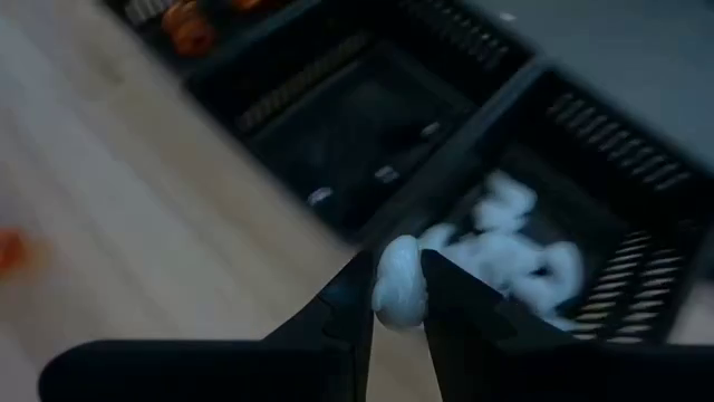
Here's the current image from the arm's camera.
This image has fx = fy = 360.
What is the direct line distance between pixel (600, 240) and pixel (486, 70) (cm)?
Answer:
Close to 11.9 centimetres.
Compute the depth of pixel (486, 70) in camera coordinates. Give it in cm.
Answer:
21.6 centimetres or so.
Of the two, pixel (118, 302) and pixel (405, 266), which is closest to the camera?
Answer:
That would be pixel (405, 266).
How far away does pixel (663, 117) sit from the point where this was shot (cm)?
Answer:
Roughly 26.9 centimetres from the viewpoint.
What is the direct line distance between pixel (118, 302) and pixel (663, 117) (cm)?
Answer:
approx 37.8 centimetres
